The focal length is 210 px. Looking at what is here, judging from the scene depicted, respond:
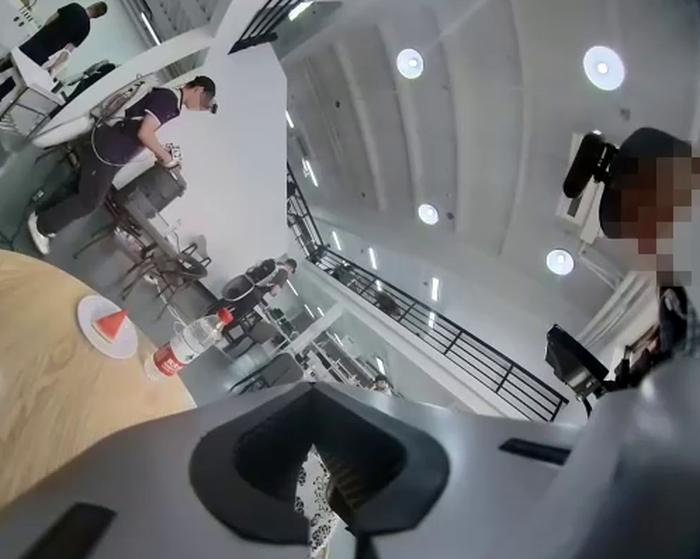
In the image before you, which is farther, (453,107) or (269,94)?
(453,107)

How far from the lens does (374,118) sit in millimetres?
4668

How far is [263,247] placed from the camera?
3.886 m

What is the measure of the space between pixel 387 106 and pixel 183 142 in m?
4.434

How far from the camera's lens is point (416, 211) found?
5662 millimetres

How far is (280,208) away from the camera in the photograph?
3.800 meters

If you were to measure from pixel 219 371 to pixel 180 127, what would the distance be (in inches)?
135.58

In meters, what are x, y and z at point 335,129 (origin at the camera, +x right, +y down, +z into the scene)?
(-0.306, -4.472, 5.579)

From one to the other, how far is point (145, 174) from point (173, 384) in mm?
2845

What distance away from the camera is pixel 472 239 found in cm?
495.8

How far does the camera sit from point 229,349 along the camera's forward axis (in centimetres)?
287.2

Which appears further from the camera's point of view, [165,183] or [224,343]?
[224,343]

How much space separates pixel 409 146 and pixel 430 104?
42.97 inches

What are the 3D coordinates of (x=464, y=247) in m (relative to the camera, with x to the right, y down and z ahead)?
(2.931, -0.793, 5.212)

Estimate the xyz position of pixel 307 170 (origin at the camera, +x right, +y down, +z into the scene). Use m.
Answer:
(-1.535, -4.181, 7.453)

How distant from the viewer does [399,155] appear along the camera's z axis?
194.49 inches

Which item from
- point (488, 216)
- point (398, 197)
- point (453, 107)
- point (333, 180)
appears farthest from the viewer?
point (333, 180)

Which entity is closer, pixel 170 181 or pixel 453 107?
pixel 170 181

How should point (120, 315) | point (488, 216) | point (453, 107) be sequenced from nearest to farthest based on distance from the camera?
point (120, 315) < point (453, 107) < point (488, 216)

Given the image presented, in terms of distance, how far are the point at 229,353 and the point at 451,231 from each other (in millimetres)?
5598

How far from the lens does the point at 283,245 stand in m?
4.210

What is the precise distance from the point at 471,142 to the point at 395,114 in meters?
1.858

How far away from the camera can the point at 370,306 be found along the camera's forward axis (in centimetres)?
470.8
